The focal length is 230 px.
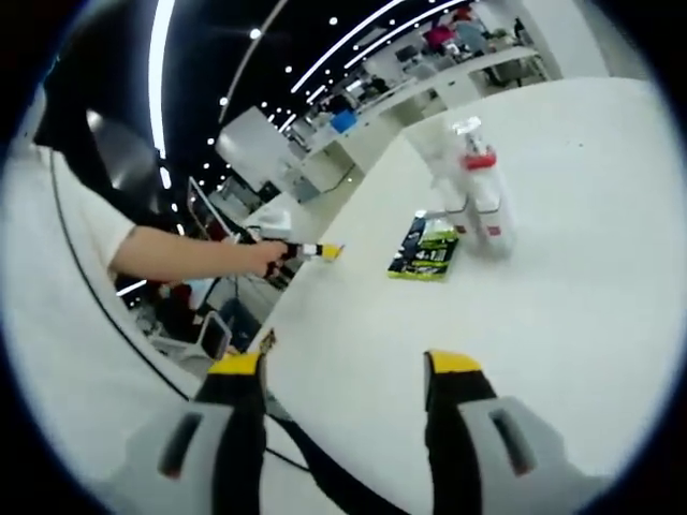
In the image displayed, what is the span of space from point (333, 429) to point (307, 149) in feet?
13.320

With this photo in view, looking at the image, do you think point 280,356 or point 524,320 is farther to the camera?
point 280,356

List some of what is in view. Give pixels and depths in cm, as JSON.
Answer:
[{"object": "green sachet", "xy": [426, 248], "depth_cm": 34.9}]

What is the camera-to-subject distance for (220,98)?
8.794ft

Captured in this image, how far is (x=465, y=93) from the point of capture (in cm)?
143.9

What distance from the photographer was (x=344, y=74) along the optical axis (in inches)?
178.47

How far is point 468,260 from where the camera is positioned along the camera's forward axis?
28.1 cm

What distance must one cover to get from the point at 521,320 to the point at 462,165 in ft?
0.610

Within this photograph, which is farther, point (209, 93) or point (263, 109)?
point (263, 109)

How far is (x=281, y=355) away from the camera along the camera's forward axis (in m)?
0.415

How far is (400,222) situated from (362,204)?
0.225m

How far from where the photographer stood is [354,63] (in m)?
4.341

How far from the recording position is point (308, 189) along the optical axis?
4145mm

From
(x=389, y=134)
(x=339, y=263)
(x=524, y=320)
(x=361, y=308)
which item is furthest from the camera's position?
(x=389, y=134)

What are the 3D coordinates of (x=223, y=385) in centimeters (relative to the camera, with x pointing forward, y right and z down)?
(7.0, -4.9, 5.3)

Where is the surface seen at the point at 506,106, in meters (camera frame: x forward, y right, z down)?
(0.469, 0.528, -0.484)

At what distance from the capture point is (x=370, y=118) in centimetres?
235.5

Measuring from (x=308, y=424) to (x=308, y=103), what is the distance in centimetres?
582.3
